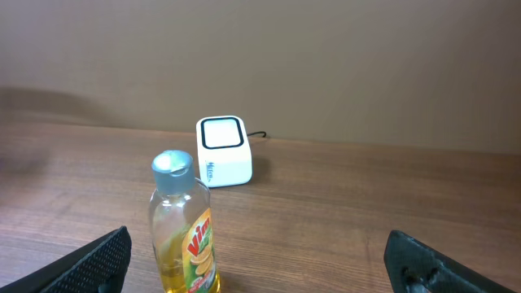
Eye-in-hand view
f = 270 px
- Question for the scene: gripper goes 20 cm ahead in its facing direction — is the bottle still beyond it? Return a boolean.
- False
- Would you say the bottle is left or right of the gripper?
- Left.
